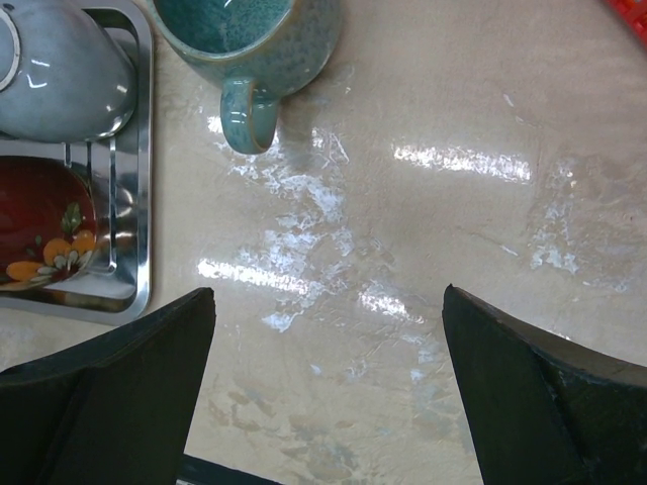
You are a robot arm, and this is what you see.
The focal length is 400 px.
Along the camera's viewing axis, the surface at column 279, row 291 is 0.310m out.
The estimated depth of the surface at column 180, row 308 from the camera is 0.118m.
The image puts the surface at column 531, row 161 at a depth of 0.260m.
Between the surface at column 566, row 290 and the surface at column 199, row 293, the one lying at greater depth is the surface at column 566, row 290.
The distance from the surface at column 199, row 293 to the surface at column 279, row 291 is 0.175m.
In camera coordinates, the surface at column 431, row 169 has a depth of 0.274m.
